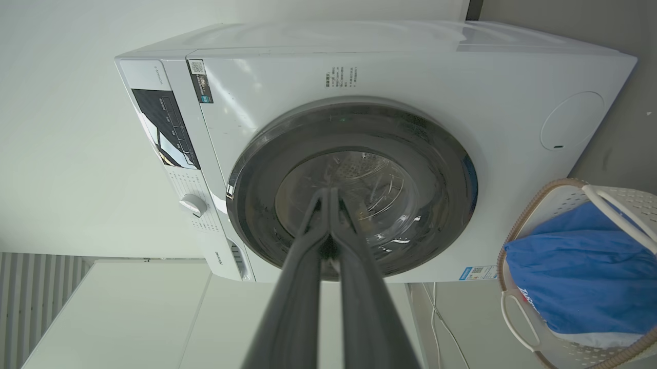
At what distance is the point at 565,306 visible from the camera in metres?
0.413

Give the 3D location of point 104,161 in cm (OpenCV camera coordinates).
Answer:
(-111.0, -10.3, 124.7)

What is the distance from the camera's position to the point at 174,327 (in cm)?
112.8

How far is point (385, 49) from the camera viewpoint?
362mm

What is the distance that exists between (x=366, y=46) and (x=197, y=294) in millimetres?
1387

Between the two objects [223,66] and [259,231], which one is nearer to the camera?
[223,66]

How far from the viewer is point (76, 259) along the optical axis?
1.896 metres

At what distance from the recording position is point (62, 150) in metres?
1.208

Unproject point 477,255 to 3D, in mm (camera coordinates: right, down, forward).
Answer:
(398, 192, 649)

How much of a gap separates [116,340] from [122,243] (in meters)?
0.729

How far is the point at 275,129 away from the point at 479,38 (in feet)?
1.368

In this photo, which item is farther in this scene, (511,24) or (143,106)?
(511,24)

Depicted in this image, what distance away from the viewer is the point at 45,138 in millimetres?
1161

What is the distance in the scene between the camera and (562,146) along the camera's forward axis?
0.452 m

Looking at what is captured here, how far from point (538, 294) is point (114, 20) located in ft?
4.796

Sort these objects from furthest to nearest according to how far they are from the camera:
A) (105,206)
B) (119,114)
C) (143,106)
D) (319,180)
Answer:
1. (105,206)
2. (119,114)
3. (319,180)
4. (143,106)

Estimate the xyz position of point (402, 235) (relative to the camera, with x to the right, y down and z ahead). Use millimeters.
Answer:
(182, 126, 596)

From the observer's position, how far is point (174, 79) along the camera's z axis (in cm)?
37.7

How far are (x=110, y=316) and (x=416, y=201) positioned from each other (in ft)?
4.953

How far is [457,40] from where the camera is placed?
0.433 metres

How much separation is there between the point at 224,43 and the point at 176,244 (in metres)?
1.493

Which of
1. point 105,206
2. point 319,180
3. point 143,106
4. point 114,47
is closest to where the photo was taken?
point 143,106

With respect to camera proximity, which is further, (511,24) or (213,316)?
(213,316)
